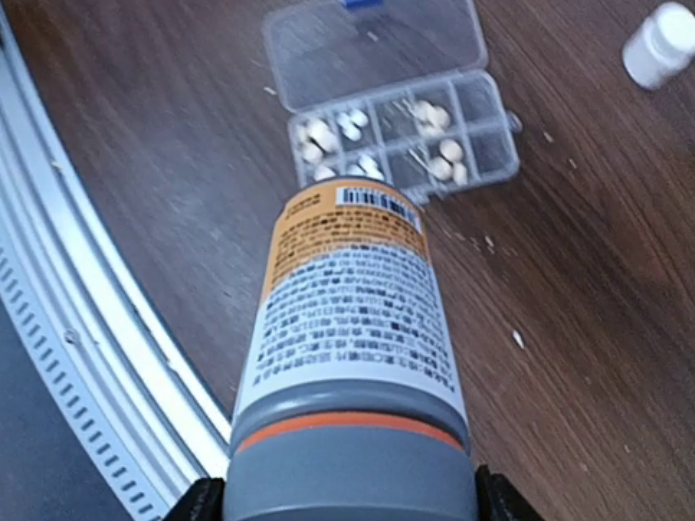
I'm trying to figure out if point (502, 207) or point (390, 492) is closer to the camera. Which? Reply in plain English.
Point (390, 492), by the look of it.
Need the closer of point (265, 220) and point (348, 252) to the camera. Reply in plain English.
Point (348, 252) sits closer.
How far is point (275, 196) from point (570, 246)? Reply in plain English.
Straight line: 18.6 cm.
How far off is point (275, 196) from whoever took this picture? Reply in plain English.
Point (275, 196) sits about 30.6 cm away.
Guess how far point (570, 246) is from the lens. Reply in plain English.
27.5 cm, roughly.
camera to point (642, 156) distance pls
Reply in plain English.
Estimated at 26.7 cm.
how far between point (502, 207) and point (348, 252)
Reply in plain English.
My estimate is 19.5 cm.
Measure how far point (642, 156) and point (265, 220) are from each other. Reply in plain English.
Just about 24.6 cm.
